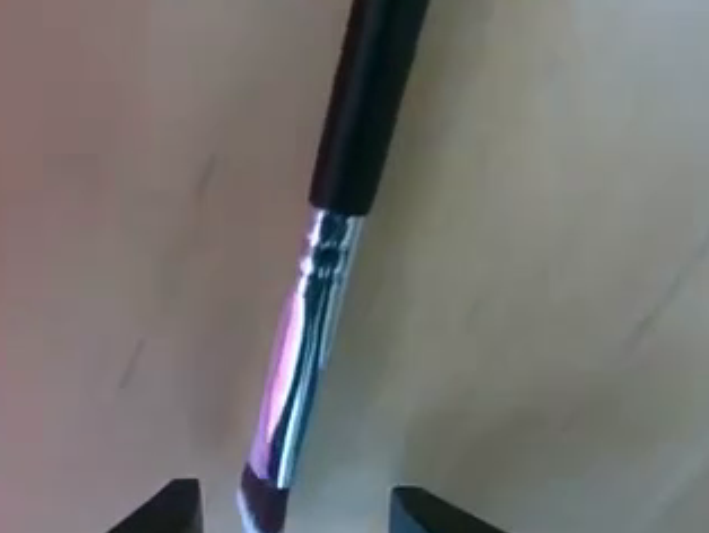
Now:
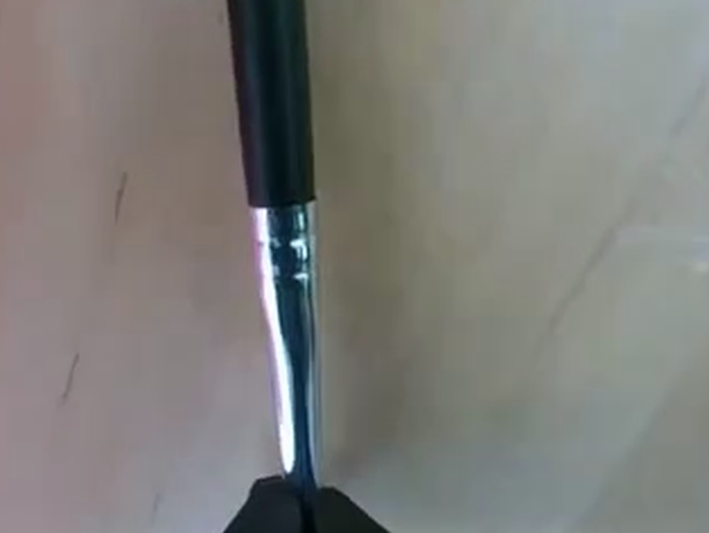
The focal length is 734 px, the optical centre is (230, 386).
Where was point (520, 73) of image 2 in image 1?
[628, 83]
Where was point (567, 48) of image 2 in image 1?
[678, 60]
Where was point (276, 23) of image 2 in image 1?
[393, 21]
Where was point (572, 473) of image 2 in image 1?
[643, 489]
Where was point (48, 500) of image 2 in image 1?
[100, 498]
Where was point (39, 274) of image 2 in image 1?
[117, 265]
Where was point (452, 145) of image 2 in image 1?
[553, 152]
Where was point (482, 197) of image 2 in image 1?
[578, 205]
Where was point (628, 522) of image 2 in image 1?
out of view
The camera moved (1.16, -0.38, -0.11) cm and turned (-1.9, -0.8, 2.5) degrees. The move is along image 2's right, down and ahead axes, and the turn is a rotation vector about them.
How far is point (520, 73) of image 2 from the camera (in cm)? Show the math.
In image 1: (628, 83)
Lens distortion: small
Without the rotation = (628, 83) rotated by (1.9, 0.8, -2.5) degrees = (633, 34)
Disparity in x = 633 - 520 = 113 px
Pixels from centre = 633 - 230 = 403 px
Depth = (focal length × move right - pixels from centre × move ahead) / disparity = (734 × 1.16 - 403 × (-0.11)) / 113 = (851.44 - (-44.33)) / 113 = 895.77 / 113 = 7.9 cm
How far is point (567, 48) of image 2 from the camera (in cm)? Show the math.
In image 1: (678, 60)
Lens distortion: small
Without the rotation = (678, 60) rotated by (1.9, 0.8, -2.5) degrees = (684, 7)
Disparity in x = 684 - 567 = 117 px
Pixels from centre = 684 - 230 = 454 px
Depth = (focal length × move right - pixels from centre × move ahead) / disparity = (734 × 1.16 - 454 × (-0.11)) / 117 = (851.44 - (-49.94)) / 117 = 901.38 / 117 = 7.7 cm
